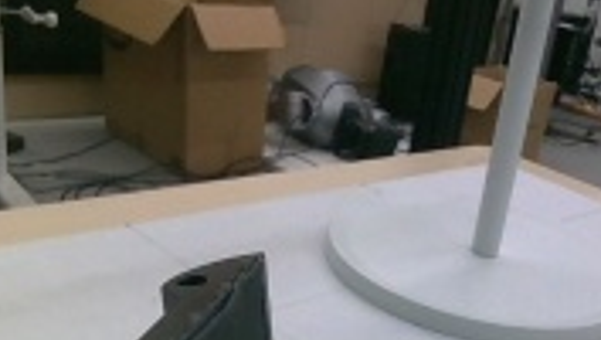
is the point at [303, 62] nearer to camera compared to the point at [259, 79]
nope
Which sits closer to the camera, the point at [337, 39] or the point at [225, 86], in this frame?
point at [225, 86]
Which would the camera see as farther away: the point at [412, 62] or the point at [52, 49]?
point at [412, 62]
depth from camera for the point at [531, 144]
Use m.
2.80
How far is the point at [337, 39] from the point at [303, 62]? Use m.
0.20
Estimate the true distance between the point at [412, 62] and the point at [259, 79]. Use m.
1.00
If you stretched a string from the point at [225, 86] straight to the point at [531, 144], how long would it be? Use m.
1.19
